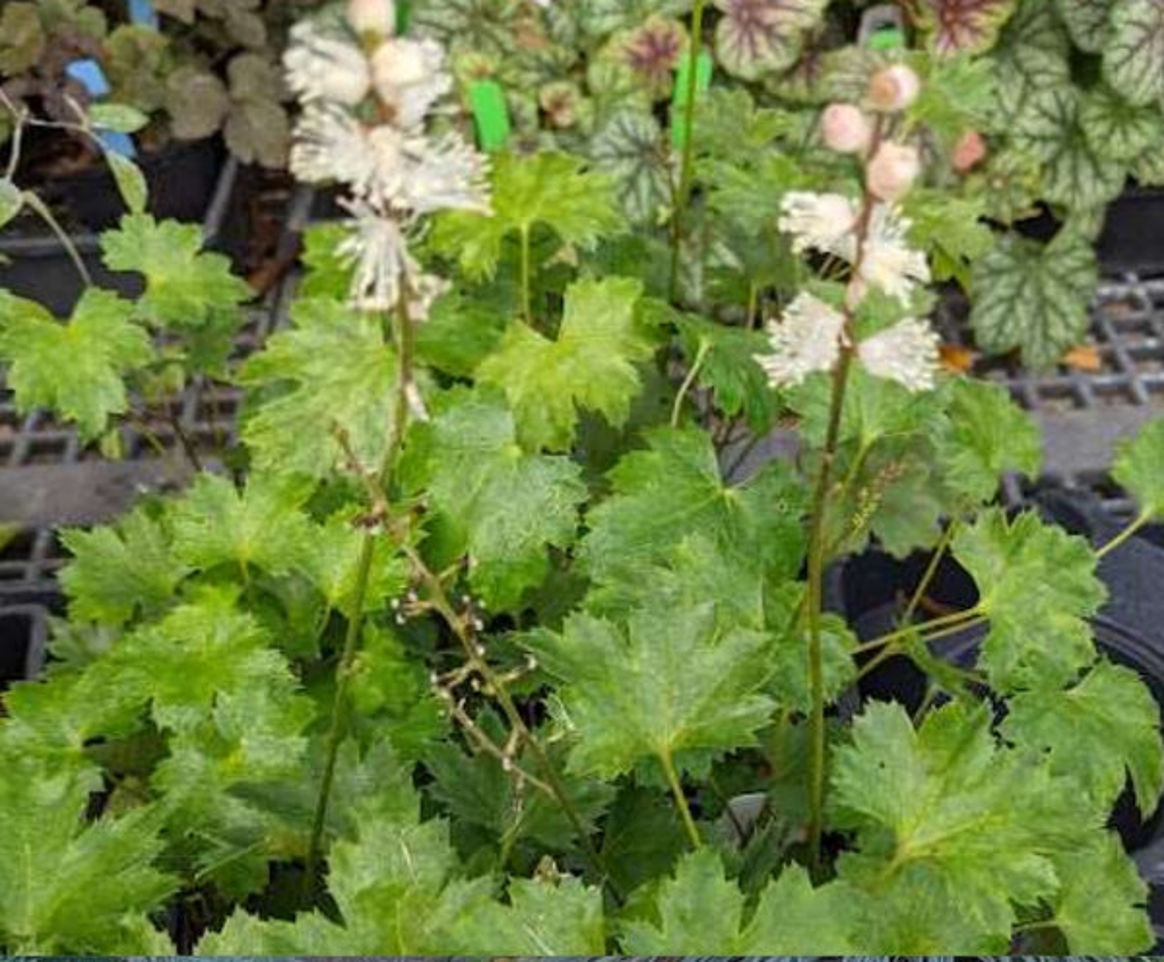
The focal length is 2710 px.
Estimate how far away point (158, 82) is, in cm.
137.4
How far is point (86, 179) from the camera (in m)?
1.352
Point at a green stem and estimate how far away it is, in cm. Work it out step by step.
Location: (526, 278)
Edges: (524, 225), (530, 324)
Span in the image = sqrt((530 - 524)^2 + (324 - 225)^2) = 99 px
Real span: about 3.3 cm
Depth = focal length * real span / span in the image = 2710 * 3.3 / 99 = 90.3 cm
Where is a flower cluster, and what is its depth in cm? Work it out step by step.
Location: (860, 251)
Edges: (833, 367), (879, 72)
Span in the image = sqrt((879 - 833)^2 + (367 - 72)^2) = 299 px
Real span: about 6.8 cm
Depth = focal length * real span / span in the image = 2710 * 6.8 / 299 = 61.6 cm
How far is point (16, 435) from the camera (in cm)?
127.8
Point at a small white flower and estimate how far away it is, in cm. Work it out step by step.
Location: (375, 258)
Edges: (365, 204), (385, 309)
Span in the image = sqrt((385 - 365)^2 + (309 - 204)^2) = 107 px
Real span: about 2.4 cm
Depth = focal length * real span / span in the image = 2710 * 2.4 / 107 = 60.8 cm
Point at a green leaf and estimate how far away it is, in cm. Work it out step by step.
Location: (656, 687)
Edges: (557, 693), (763, 683)
Span in the image = sqrt((763 - 557)^2 + (693 - 683)^2) = 206 px
Real span: about 5.6 cm
Depth = focal length * real span / span in the image = 2710 * 5.6 / 206 = 73.7 cm
